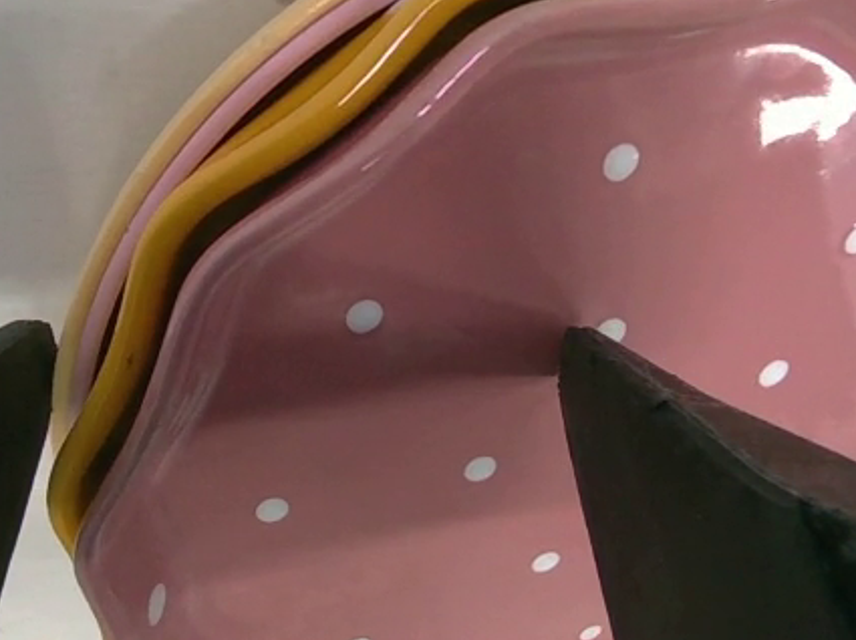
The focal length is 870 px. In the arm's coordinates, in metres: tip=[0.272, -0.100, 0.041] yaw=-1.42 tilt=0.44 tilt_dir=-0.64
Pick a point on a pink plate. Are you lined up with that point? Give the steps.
Pink plate: at (782, 170)
Where the gripper would land: (305, 341)
Gap right in the picture ≈ 0.078 m
Gap up in the picture ≈ 0.028 m
Picture right, in the arm's axes = (cos(yaw), sin(yaw)) = (cos(-1.42), sin(-1.42)) = (0.150, -0.989)
Picture up, in the arm's axes = (-sin(yaw), cos(yaw)) = (0.989, 0.150)
Move = gap right * picture right + gap up * picture up = 0.078 * (0.150, -0.989) + 0.028 * (0.989, 0.150) = (0.039, -0.073) m
Goal = tip + move = (0.272, -0.100) + (0.039, -0.073) = (0.311, -0.173) m
Length of the move = sqrt(0.039^2 + (-0.073)^2) = 0.083 m
Lined up (within 0.02 m)? 0.083 >= 0.02, so no
